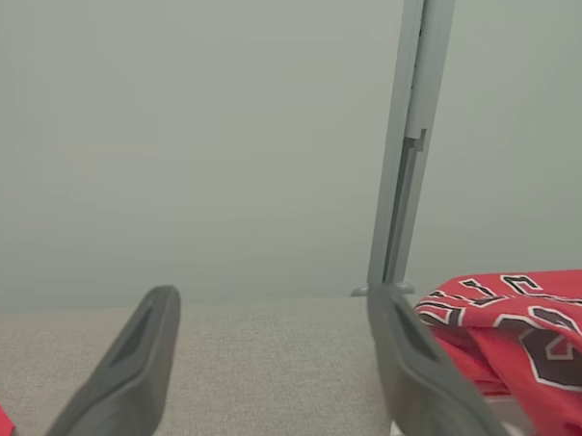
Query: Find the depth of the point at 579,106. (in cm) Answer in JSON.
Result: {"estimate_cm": 76}
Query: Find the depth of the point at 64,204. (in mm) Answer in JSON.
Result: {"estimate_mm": 640}
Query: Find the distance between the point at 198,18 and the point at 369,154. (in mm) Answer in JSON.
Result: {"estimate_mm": 298}
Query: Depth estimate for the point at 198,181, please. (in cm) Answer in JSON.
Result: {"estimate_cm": 67}
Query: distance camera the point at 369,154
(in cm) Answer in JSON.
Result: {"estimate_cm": 71}
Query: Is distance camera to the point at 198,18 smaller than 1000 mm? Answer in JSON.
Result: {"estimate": true}
